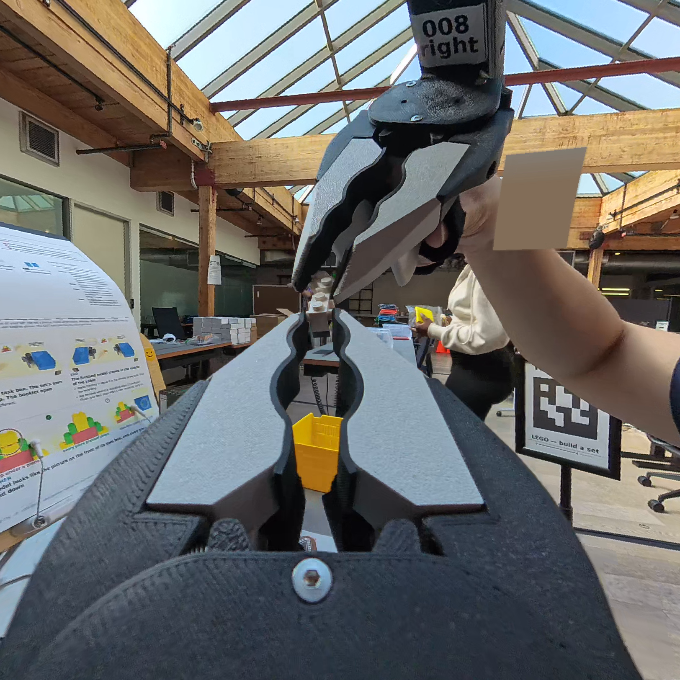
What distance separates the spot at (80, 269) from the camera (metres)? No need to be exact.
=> The estimated depth of the spot at (80, 269) from the camera is 0.54 m.
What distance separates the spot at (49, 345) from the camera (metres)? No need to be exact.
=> The estimated depth of the spot at (49, 345) from the camera is 0.43 m.
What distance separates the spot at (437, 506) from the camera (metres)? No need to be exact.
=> The estimated depth of the spot at (437, 506) from the camera is 0.06 m.
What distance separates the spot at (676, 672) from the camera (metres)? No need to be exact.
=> The estimated depth of the spot at (676, 672) from the camera is 1.16 m.
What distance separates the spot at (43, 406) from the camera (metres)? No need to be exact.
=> The estimated depth of the spot at (43, 406) from the camera is 0.41 m.
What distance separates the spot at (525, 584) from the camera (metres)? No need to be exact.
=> The estimated depth of the spot at (525, 584) from the camera is 0.05 m.
